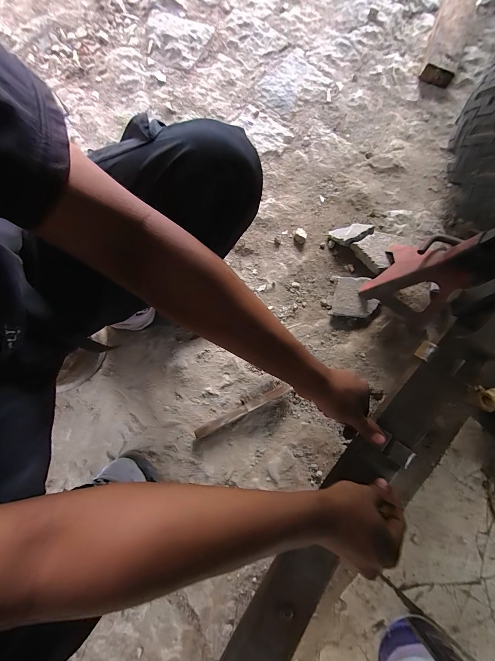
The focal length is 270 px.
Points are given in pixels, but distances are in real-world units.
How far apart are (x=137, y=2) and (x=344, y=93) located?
66.9 centimetres

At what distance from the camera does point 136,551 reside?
219mm

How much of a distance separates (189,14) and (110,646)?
1.56 metres

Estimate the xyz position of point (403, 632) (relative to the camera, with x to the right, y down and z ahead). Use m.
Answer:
(0.296, 0.572, 0.513)

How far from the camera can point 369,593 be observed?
0.55m

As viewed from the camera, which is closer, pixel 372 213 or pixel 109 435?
pixel 109 435

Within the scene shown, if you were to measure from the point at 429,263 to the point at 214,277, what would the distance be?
1.500 ft

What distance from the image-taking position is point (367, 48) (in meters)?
0.80

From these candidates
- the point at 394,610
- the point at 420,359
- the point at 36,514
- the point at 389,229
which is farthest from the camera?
the point at 389,229

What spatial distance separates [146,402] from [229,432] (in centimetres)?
20.3

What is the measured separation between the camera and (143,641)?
52.0cm

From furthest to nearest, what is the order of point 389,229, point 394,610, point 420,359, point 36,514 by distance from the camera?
point 389,229, point 394,610, point 420,359, point 36,514

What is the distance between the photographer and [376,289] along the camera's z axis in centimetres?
62.2

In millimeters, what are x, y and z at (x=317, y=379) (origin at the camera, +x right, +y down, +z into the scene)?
(82, 57, 314)

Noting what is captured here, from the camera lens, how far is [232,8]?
80.5 centimetres

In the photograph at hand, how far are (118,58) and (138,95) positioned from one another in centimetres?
12.0

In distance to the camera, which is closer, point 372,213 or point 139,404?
point 139,404

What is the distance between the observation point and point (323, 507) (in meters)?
0.29

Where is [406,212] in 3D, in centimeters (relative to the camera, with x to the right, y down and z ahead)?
(43.0, -32.0, 73.1)

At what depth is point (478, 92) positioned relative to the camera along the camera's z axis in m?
0.60

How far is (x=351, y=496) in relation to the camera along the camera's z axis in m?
0.30

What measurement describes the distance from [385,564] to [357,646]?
1.522ft

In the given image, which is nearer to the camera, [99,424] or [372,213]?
[99,424]
